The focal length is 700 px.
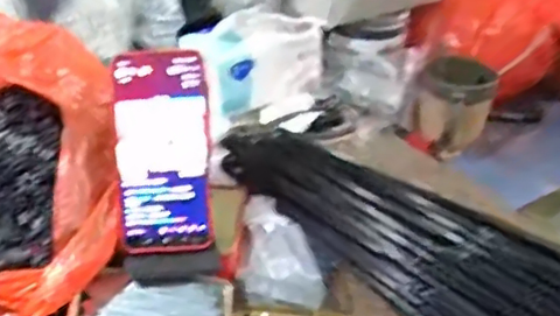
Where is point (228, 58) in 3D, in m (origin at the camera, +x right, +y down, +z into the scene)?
(-0.061, -0.112, 0.801)

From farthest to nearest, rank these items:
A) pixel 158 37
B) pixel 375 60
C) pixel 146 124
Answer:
pixel 375 60
pixel 158 37
pixel 146 124

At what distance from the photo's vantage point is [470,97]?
0.91 meters

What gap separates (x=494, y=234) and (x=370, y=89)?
29.7cm

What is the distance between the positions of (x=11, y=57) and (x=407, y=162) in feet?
1.55

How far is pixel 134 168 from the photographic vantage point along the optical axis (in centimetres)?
56.5

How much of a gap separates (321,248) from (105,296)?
20.6cm

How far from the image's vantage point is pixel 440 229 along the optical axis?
2.090 feet

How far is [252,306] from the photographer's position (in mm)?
605

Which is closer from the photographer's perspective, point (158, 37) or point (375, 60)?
point (158, 37)

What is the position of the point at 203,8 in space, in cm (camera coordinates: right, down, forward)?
(-10.0, -19.2, 91.0)

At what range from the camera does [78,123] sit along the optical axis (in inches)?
22.03

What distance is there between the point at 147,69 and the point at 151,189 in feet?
0.32

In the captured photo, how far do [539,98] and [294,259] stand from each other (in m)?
0.55

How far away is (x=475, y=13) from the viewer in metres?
0.98

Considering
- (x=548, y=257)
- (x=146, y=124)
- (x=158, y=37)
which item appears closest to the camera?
(x=146, y=124)

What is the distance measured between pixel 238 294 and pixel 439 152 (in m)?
0.41

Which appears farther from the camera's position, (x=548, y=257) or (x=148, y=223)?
(x=548, y=257)

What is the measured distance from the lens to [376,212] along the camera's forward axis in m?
0.66

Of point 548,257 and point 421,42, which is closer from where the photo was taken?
point 548,257

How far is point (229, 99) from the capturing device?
2.647ft

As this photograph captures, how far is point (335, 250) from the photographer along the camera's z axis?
0.65 metres

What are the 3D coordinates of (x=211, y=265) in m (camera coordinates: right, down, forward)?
(-0.058, 0.091, 0.584)
